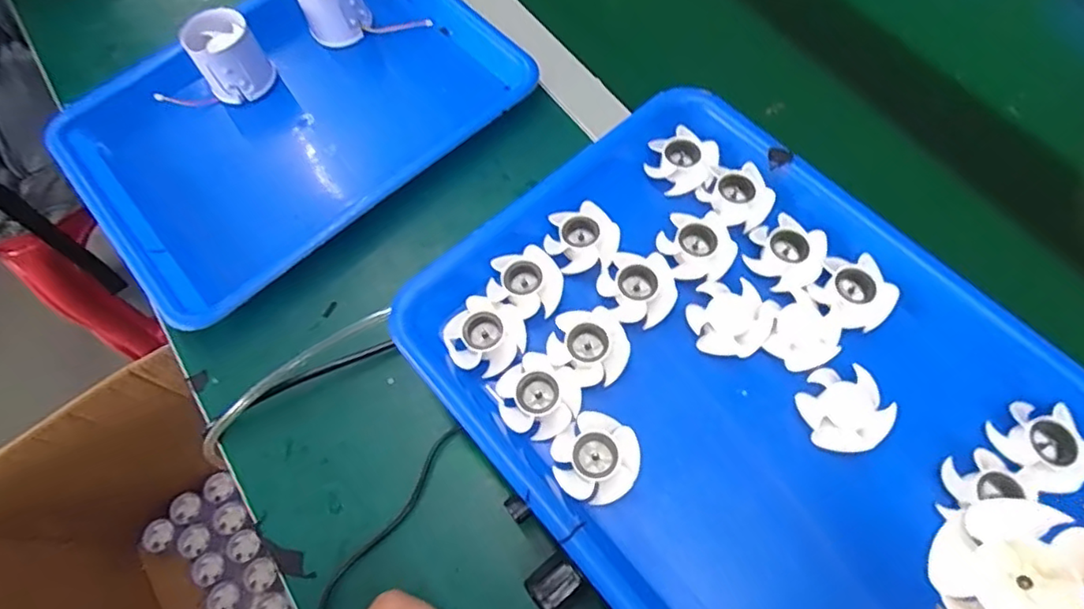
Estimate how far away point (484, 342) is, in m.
0.330
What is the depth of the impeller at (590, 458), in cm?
30.8
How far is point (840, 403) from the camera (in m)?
0.304
